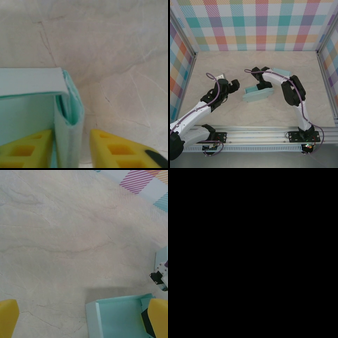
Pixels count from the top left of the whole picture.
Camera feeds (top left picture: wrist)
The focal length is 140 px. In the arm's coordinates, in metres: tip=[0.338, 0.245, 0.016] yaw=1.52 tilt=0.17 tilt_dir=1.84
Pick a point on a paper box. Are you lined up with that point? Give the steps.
Paper box: at (3, 115)
Going straight down, the gripper lands at: (70, 136)
Offset right in the image ≈ -0.040 m
Offset up in the image ≈ 0.020 m
Image right, in the arm's axes = (cos(yaw), sin(yaw)) = (cos(1.52), sin(1.52)) = (0.051, 0.999)
Image up, in the arm's axes = (-sin(yaw), cos(yaw)) = (-0.999, 0.051)
Move = offset right · image right + offset up · image up = -0.040 · (0.051, 0.999) + 0.020 · (-0.999, 0.051) = (-0.022, -0.039) m
Goal = tip + move = (0.338, 0.245) + (-0.022, -0.039) = (0.316, 0.206) m
Length of the move = √((-0.022)² + (-0.039)²) = 0.045 m
Lined up (within 0.02 m)? 0.045 ≥ 0.02, so no
